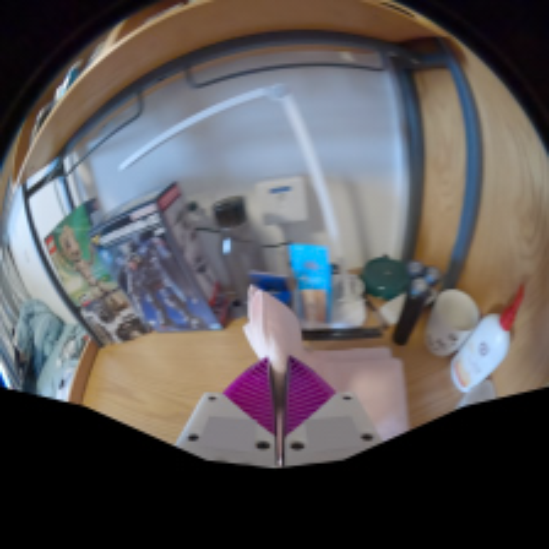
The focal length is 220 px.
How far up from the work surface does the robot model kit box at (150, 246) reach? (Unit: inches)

12.0 in

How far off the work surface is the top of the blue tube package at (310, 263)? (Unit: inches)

7.2 in

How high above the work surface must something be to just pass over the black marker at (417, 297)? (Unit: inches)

6.0 in

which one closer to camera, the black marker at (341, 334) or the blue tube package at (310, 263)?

the blue tube package

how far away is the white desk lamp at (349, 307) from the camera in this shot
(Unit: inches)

15.9 in

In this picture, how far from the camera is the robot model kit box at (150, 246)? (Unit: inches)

11.8 in

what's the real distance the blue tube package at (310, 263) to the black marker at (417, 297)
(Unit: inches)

6.7 in

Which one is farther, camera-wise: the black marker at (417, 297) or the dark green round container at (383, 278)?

the dark green round container

